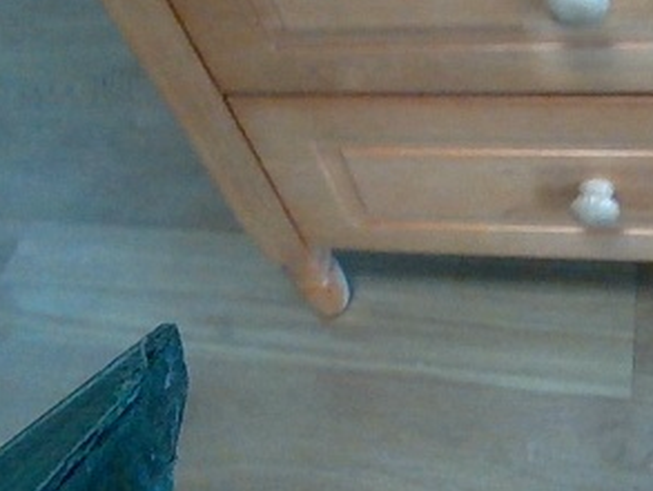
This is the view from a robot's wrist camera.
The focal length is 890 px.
Which is farther out, the surface at [498, 79] or the surface at [286, 119]?
A) the surface at [286, 119] B) the surface at [498, 79]
Answer: A) the surface at [286, 119]
Find the distance between the surface at [177, 88] and the camera.
A) 0.13 meters B) 0.20 meters C) 0.30 meters D) 0.46 meters
Answer: D) 0.46 meters
Of the surface at [246, 47] and the surface at [201, 233], which lies nearer to the camera?
A) the surface at [246, 47] B) the surface at [201, 233]
Answer: A) the surface at [246, 47]
What distance is the surface at [551, 480] from the camera at?
A) 0.83 meters B) 0.57 meters
Answer: B) 0.57 meters
need distance the surface at [310, 429] to the surface at [177, 88]
A) 0.28 meters B) 0.13 meters
Answer: A) 0.28 meters
So how far away from us is the surface at [310, 429] in this picture?
A) 1.21 meters B) 0.63 meters
Answer: B) 0.63 meters
